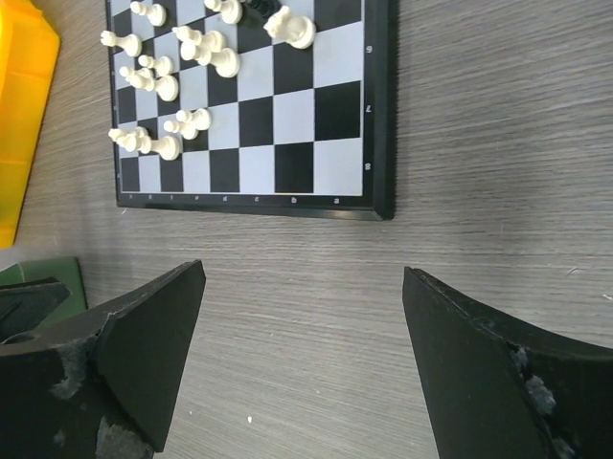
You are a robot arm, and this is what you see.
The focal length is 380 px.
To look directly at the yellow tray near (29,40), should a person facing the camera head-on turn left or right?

right

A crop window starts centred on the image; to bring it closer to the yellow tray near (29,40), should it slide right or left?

left

